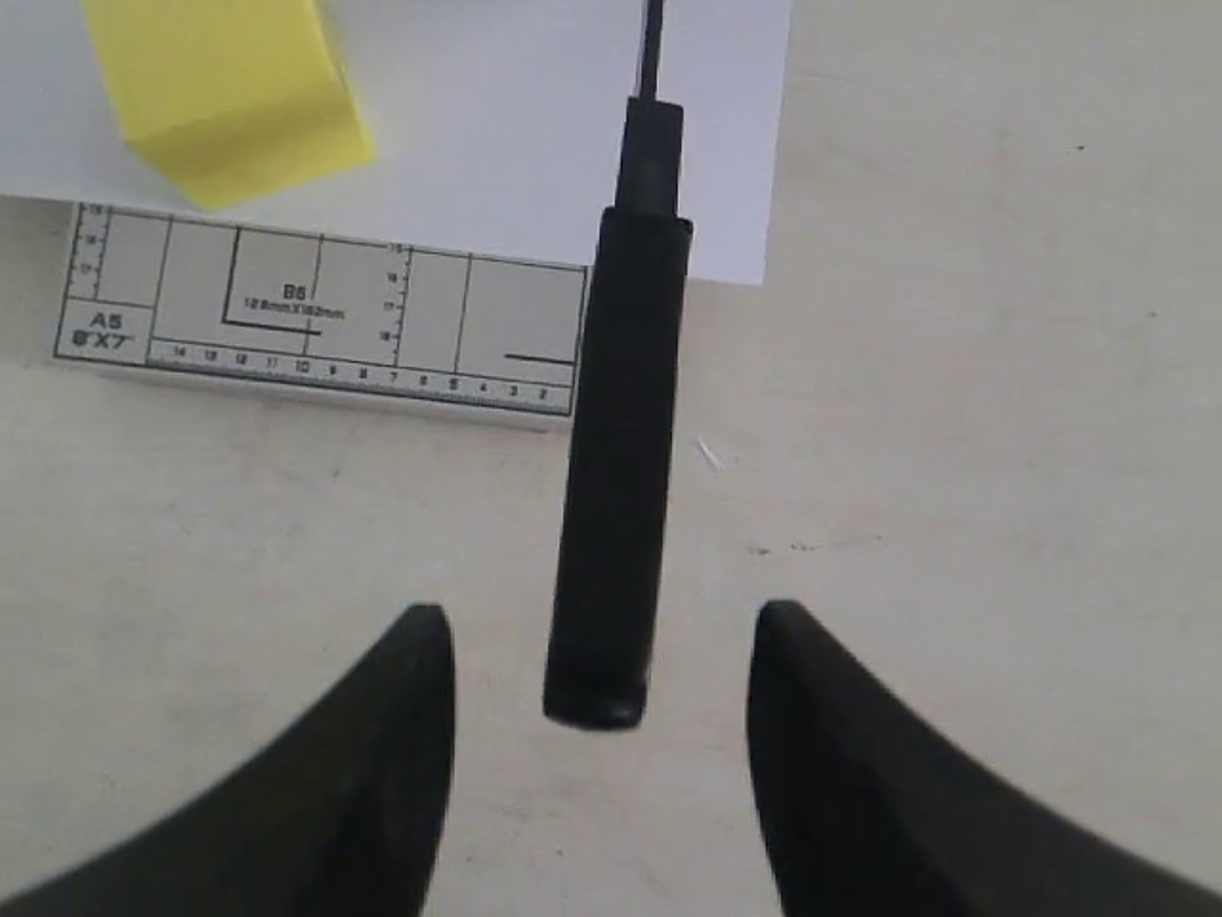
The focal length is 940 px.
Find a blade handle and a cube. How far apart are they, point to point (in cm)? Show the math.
Blade handle: at (623, 480), depth ≈ 17.4 cm
Cube: at (231, 85), depth ≈ 26.3 cm
Gap across the image ≈ 14.9 cm
Depth gap = 26.3 − 17.4 = 8.9 cm
Distance = √(gap across the image² + depth gap²) = √(14.9² + 8.9²) = 17.4 cm
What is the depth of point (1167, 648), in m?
0.344
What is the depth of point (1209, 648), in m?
0.344
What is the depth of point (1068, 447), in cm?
35.1
